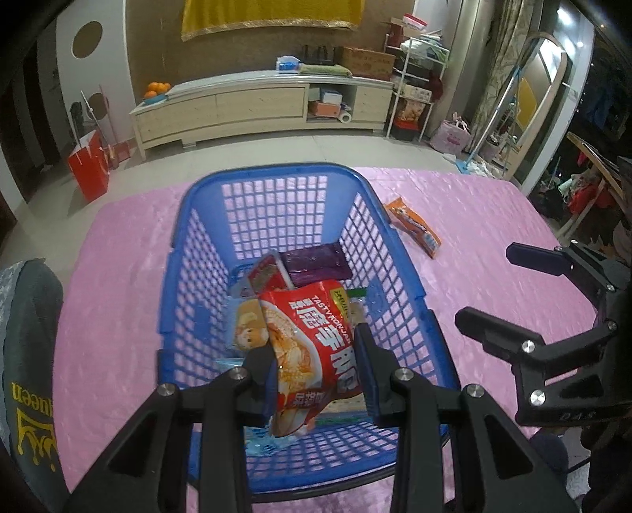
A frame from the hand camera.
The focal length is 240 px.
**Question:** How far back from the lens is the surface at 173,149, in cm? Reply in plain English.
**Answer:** The distance between the lens and the surface at 173,149 is 125.3 cm.

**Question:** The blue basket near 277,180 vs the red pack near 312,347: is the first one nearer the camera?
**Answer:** No

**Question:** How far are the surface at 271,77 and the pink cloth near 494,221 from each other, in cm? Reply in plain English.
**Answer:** distance from the surface at 271,77 to the pink cloth near 494,221 is roughly 132.9 cm

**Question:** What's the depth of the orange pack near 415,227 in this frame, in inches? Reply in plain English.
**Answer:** In this image, the depth of the orange pack near 415,227 is roughly 13.6 in.

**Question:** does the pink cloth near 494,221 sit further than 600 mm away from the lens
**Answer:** No

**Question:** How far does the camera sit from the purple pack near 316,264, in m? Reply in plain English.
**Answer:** The camera sees the purple pack near 316,264 at a depth of 0.252 m.

